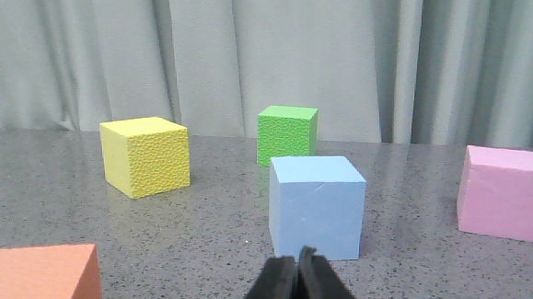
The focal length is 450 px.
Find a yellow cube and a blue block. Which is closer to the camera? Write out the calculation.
Yellow cube: pixel (145, 155), depth ≈ 41.3 cm
Blue block: pixel (316, 210), depth ≈ 30.9 cm
Depths: 30.9 < 41.3
Closer: blue block
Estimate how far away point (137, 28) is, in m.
0.596
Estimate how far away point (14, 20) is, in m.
0.599
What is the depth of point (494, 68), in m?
0.646
